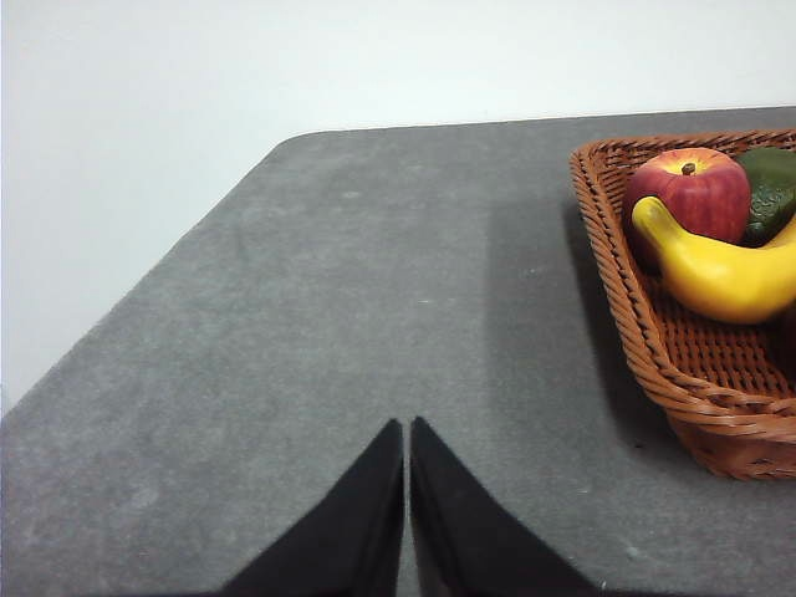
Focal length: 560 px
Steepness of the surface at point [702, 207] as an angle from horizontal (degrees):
63
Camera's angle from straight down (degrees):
57
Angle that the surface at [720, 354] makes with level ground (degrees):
2
